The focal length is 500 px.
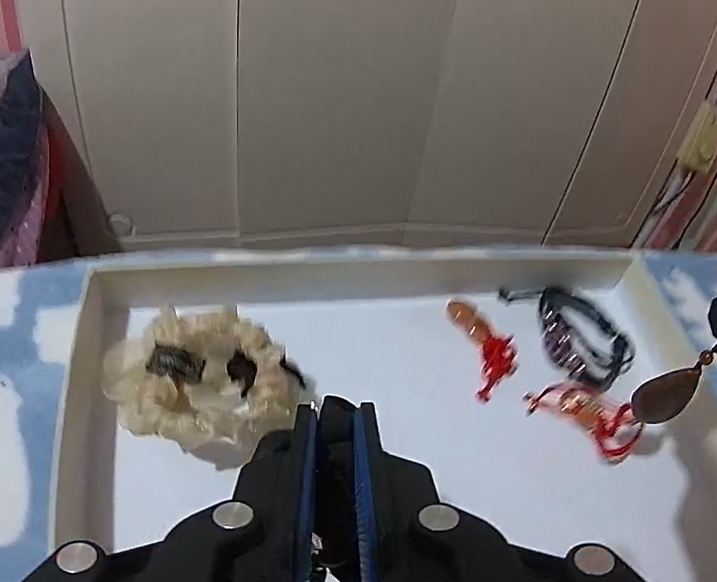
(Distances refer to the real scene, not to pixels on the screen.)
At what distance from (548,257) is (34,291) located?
11.85 inches

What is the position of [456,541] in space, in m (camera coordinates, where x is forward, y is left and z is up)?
(0.068, -0.015, -0.038)

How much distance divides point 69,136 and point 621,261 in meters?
0.977

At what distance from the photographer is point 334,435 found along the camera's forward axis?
0.386 feet

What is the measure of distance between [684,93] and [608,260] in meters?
1.106

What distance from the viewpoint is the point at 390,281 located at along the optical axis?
0.894 ft

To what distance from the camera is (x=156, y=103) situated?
2.817ft

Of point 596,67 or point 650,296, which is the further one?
point 596,67

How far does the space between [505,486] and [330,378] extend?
0.101 m

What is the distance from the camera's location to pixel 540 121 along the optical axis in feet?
3.419

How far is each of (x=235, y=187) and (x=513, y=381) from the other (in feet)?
2.935

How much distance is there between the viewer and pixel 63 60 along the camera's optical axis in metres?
0.739

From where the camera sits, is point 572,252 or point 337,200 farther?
point 337,200

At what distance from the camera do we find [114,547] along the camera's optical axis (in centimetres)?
17.1

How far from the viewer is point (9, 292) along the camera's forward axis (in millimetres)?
240

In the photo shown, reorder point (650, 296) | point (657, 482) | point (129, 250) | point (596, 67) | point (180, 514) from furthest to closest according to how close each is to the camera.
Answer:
1. point (129, 250)
2. point (596, 67)
3. point (650, 296)
4. point (657, 482)
5. point (180, 514)

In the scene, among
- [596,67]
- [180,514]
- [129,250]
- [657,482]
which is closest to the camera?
[180,514]

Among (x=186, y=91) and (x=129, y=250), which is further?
(x=129, y=250)

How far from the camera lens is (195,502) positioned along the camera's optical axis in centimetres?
19.2

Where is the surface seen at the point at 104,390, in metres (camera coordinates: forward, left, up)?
(0.208, 0.117, -0.046)

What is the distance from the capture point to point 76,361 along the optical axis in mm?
193

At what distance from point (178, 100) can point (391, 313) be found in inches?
30.84

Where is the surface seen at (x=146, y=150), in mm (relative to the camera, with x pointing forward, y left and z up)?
(925, 425, 285)
